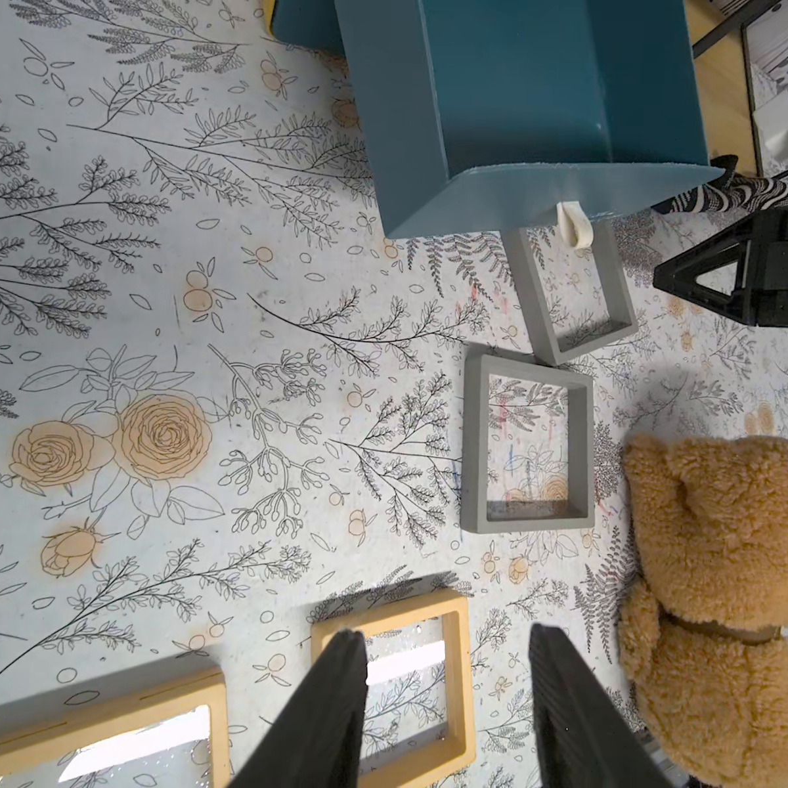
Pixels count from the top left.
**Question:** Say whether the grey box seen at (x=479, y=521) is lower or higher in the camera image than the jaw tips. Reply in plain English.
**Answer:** In the camera image, the grey box seen at (x=479, y=521) appears higher than the jaw tips.

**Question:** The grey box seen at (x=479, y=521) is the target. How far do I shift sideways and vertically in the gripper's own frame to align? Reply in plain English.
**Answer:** Move the gripper 2.5 cm to the right and 10.8 cm down.

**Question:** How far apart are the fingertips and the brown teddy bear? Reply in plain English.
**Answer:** The gap is 30.8 cm.

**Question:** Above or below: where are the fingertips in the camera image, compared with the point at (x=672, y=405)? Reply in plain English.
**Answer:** The fingertips appear below the point at (x=672, y=405) in the camera image.

